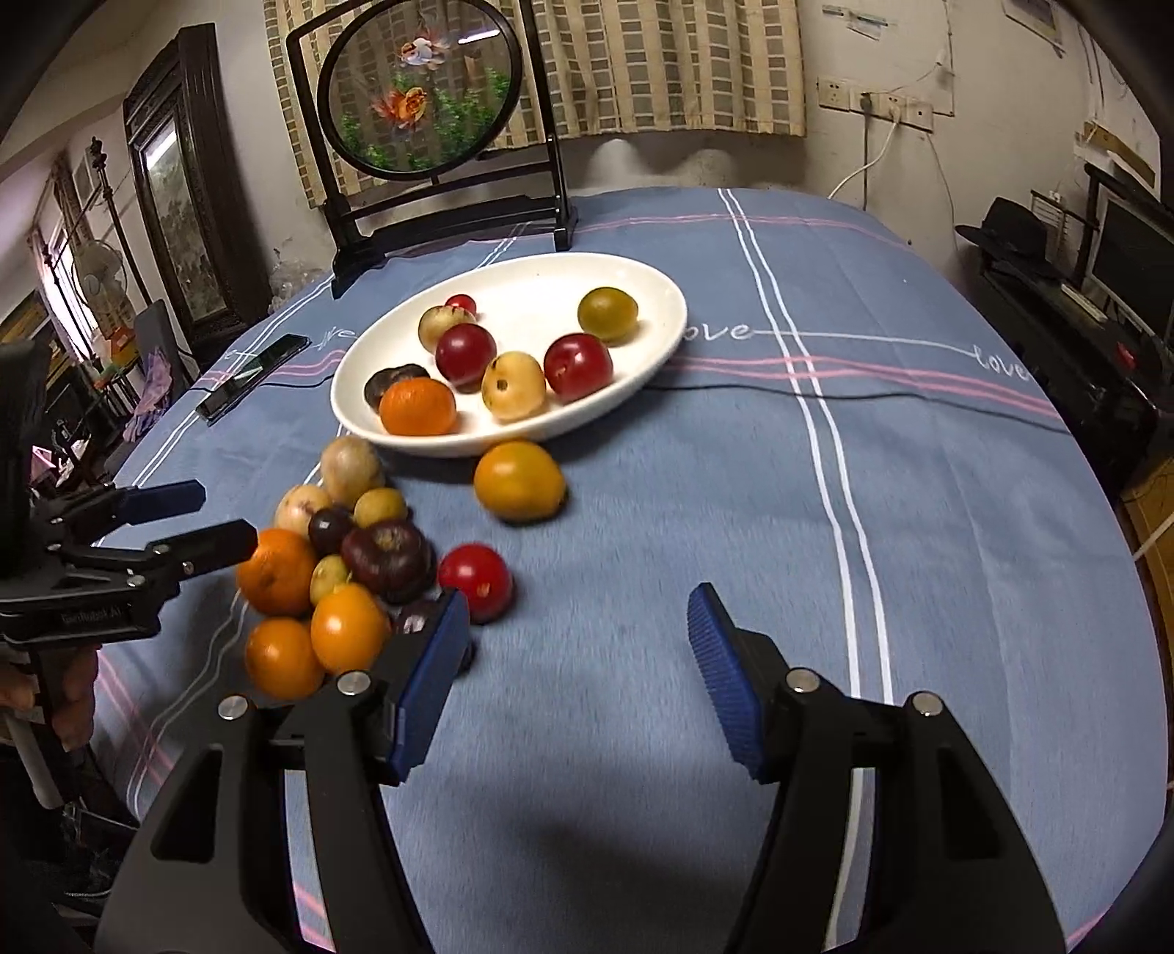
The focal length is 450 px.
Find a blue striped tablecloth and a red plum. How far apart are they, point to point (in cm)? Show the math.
Blue striped tablecloth: pixel (916, 514), depth ≈ 17.2 cm
Red plum: pixel (577, 366), depth ≈ 23.9 cm
Gap in the image plane ≈ 18.0 cm
Depth gap = 23.9 − 17.2 = 6.7 cm
Straight-line distance = √(gap in the image plane² + depth gap²) = √(18.0² + 6.7²) = 19.2 cm
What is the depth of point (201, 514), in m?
0.261
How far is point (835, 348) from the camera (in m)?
0.261
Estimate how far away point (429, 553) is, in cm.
19.6
